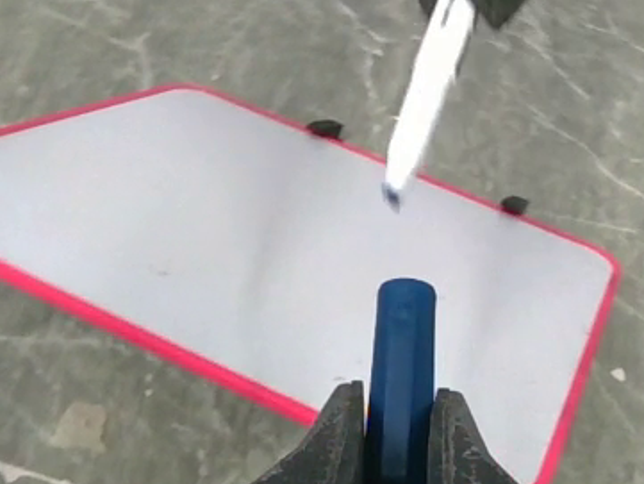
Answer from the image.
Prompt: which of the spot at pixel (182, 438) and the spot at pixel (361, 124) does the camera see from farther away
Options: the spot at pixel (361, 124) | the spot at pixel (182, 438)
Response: the spot at pixel (361, 124)

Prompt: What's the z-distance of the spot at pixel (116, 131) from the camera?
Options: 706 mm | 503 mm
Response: 503 mm

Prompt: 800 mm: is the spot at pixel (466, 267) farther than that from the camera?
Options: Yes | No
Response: No

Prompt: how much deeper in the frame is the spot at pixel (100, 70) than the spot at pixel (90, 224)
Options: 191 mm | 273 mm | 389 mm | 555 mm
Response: 273 mm

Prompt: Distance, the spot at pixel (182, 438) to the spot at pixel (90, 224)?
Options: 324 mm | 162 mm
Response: 162 mm

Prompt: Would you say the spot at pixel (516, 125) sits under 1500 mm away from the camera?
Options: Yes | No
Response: Yes

